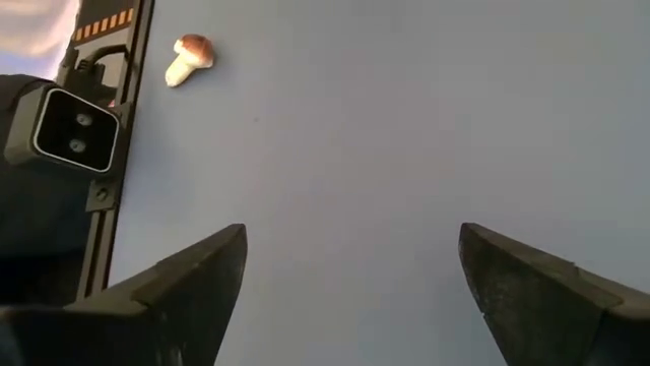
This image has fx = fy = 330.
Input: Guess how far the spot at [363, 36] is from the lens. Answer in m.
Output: Around 0.192 m
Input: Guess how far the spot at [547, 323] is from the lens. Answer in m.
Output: Around 0.073 m
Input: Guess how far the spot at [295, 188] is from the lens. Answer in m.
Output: Around 0.176 m
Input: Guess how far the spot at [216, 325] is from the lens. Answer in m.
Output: Around 0.086 m
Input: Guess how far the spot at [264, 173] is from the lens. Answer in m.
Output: Around 0.186 m
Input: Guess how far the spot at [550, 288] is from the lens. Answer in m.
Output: Around 0.071 m
